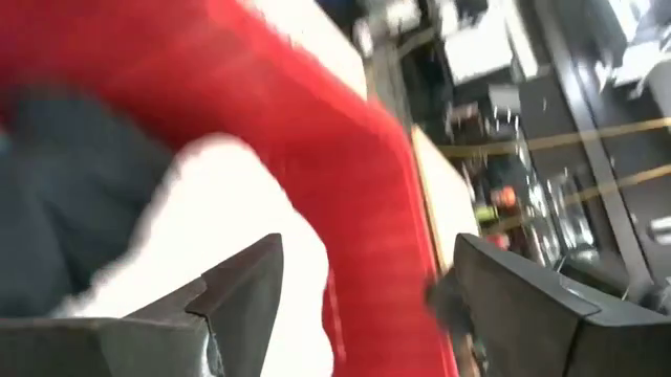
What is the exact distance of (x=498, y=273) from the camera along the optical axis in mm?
81

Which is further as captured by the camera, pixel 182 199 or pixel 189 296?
pixel 182 199

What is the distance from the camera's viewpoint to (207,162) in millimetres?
226

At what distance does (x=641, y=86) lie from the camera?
378.6 centimetres

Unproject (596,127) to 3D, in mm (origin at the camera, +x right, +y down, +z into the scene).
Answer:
(3017, -757, 3932)

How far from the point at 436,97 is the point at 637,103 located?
2.213 metres

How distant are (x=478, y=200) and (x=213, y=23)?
427.5 cm

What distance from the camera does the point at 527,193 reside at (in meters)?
4.026

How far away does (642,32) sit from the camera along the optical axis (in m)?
3.742

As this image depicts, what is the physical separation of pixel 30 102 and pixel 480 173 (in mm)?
4467

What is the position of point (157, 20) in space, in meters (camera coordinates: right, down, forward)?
(-0.091, -0.087, 0.169)

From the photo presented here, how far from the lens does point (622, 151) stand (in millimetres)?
3856

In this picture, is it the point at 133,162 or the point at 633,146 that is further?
the point at 633,146

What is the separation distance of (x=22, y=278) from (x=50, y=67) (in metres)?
0.112

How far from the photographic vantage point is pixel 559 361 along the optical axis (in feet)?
0.206

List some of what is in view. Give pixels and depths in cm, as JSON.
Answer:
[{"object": "white garment", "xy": [210, 219], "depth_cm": 21.6}]

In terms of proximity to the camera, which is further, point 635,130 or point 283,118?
point 635,130

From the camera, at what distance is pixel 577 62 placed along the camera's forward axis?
3.994 metres
